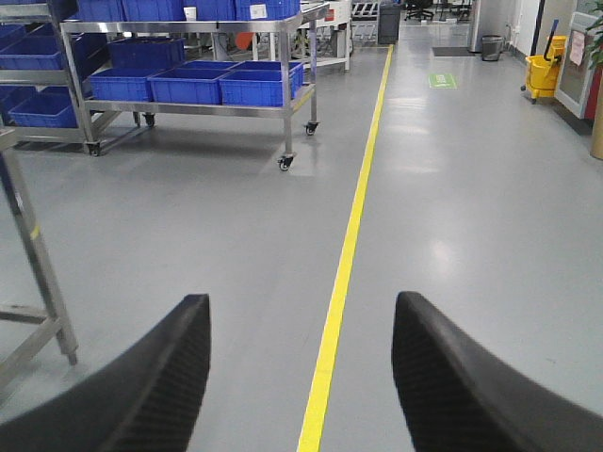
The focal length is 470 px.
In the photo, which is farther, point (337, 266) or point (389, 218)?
point (389, 218)

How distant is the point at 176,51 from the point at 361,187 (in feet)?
5.911

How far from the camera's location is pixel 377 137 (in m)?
3.533

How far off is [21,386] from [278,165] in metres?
1.970

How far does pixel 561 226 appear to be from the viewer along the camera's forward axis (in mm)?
2288

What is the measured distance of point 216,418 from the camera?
4.407 ft

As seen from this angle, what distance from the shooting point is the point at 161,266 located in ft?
6.747

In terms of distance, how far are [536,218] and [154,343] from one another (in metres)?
2.574

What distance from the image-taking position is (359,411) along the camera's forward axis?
1353mm

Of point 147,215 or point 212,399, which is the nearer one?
point 212,399

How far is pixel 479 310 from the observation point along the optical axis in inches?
68.47

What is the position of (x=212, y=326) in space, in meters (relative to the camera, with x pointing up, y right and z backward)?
(-0.419, -0.323, -1.697)

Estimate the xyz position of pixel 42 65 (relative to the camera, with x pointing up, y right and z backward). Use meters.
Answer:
(0.984, -1.735, -3.152)

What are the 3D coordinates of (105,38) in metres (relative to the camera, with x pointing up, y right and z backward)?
(1.316, -1.485, -3.551)

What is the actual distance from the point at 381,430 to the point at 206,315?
134.0 centimetres

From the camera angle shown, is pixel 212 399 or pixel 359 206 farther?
pixel 359 206

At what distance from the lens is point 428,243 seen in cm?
216.5

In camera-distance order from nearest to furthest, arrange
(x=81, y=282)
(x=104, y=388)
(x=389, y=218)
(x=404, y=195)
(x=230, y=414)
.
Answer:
(x=104, y=388) < (x=230, y=414) < (x=81, y=282) < (x=389, y=218) < (x=404, y=195)

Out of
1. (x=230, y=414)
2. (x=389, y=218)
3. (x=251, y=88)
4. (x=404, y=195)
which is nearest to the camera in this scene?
(x=230, y=414)

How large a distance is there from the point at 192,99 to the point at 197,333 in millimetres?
3089

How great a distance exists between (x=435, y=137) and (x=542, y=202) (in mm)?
1136

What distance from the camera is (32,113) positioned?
3452 mm

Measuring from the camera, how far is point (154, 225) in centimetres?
239.1
